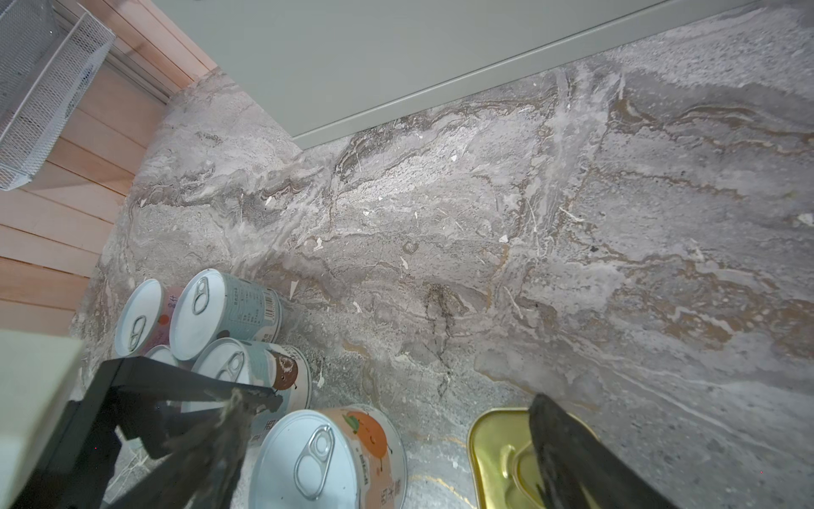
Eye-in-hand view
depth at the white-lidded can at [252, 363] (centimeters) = 20.4
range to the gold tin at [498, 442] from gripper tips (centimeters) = 7.3
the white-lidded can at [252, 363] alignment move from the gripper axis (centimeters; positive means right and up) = [-9.4, -7.3]
